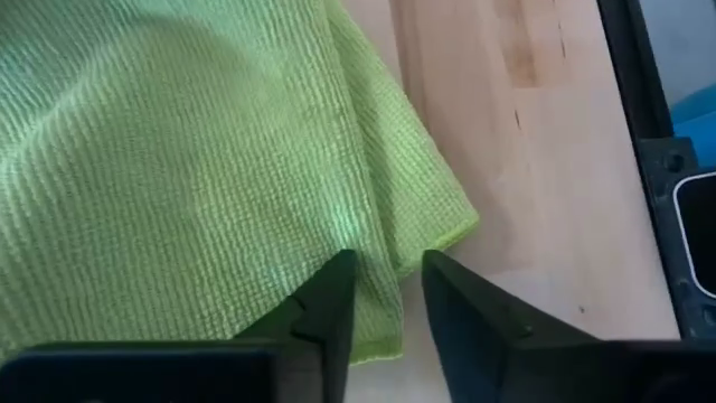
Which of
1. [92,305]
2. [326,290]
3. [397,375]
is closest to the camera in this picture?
[326,290]

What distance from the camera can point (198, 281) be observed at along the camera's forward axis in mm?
102

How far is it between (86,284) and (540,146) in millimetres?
158

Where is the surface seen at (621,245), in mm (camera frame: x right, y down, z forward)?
(102, 16, 141)

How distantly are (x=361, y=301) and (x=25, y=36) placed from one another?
0.416ft

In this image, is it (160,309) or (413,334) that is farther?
(413,334)

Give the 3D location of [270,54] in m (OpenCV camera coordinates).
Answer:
(-0.028, -0.046, 0.110)

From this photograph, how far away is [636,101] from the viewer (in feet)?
0.500

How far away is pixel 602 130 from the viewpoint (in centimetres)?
14.8

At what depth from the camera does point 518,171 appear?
0.137 metres

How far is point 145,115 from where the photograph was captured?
105 mm

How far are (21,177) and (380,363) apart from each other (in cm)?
11.4

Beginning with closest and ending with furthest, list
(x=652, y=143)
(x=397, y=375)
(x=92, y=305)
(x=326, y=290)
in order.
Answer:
(x=326, y=290) → (x=92, y=305) → (x=397, y=375) → (x=652, y=143)

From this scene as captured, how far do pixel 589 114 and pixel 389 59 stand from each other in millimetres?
86

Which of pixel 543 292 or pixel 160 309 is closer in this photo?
pixel 160 309

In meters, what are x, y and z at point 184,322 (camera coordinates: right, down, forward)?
(-0.049, 0.033, 0.100)

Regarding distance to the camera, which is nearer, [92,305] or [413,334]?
[92,305]

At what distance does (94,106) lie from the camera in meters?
0.101

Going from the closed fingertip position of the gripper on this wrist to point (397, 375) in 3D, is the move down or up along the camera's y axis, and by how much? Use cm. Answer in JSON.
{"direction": "down", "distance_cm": 3.7}

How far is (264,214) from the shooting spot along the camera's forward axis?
4.21 inches

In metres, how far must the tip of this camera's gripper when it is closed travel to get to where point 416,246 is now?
0.010

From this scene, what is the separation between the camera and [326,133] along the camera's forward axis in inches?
4.28

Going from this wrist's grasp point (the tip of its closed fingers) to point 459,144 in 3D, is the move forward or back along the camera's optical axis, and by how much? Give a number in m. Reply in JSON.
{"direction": "forward", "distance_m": 0.025}

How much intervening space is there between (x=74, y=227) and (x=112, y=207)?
0.41 inches

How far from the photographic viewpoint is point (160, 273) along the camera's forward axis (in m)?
0.101

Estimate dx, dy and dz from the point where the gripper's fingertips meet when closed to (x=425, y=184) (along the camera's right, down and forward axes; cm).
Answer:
(1.0, -2.5, 0.3)

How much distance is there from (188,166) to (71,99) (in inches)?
1.42
